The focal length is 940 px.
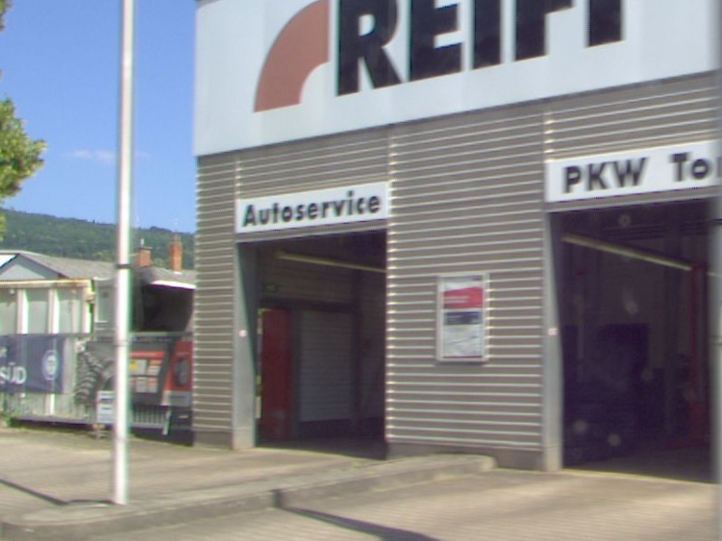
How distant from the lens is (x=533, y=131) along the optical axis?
1130 cm

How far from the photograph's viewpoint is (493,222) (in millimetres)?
11598

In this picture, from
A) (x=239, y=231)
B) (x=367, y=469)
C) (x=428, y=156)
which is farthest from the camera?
(x=239, y=231)

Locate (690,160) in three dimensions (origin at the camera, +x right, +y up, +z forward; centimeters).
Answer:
(351, 115, 975)

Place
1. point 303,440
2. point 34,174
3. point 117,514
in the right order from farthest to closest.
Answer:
1. point 34,174
2. point 303,440
3. point 117,514

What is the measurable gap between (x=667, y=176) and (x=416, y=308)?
3766 millimetres

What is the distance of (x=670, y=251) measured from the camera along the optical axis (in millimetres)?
16477

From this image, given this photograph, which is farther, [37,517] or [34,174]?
[34,174]

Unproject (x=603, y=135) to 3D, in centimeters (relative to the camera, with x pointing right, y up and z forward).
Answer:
(277, 149, 1063)

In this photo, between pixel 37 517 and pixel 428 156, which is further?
pixel 428 156

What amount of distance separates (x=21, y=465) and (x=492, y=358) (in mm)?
6007

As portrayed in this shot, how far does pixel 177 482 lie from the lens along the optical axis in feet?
35.0

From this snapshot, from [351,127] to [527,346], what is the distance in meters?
4.05

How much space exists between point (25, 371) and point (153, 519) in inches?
462

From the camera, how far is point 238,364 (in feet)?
47.9

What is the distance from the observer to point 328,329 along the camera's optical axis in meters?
17.1

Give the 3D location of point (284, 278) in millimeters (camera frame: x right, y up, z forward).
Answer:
(-1211, -138, 16386)

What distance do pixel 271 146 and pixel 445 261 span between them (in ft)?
12.0

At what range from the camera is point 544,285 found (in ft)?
36.0

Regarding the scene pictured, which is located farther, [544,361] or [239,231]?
[239,231]

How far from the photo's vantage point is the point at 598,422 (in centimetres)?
1215

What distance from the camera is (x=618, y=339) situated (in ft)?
71.6

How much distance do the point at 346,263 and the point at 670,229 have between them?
582 cm
